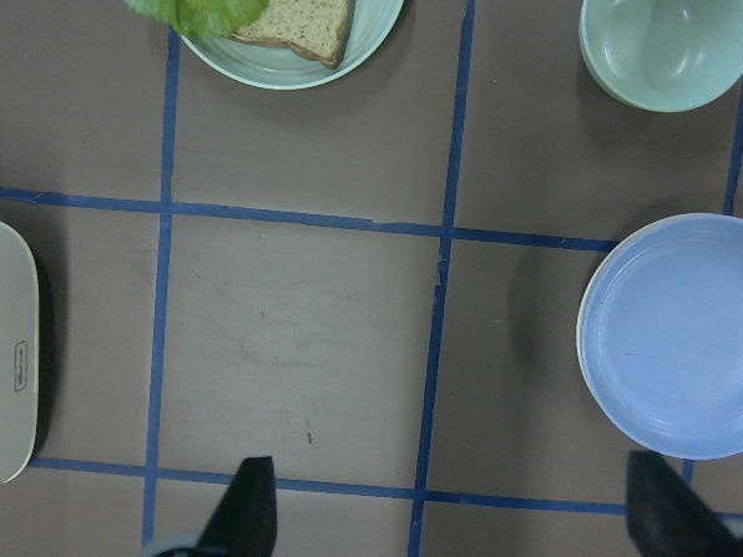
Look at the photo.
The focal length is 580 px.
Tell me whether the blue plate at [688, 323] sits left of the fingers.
no
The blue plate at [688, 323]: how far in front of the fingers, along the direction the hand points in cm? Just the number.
34.4
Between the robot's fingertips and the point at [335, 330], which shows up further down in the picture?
the robot's fingertips
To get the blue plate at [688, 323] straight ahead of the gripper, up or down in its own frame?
down
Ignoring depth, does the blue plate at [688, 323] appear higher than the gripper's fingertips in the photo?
yes
